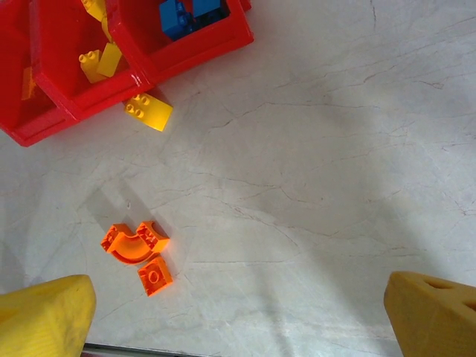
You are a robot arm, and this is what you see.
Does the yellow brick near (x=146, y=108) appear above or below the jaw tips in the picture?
Above.
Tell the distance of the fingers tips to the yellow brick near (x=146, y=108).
Roughly 28.8 cm.
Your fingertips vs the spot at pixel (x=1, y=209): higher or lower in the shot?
Lower.
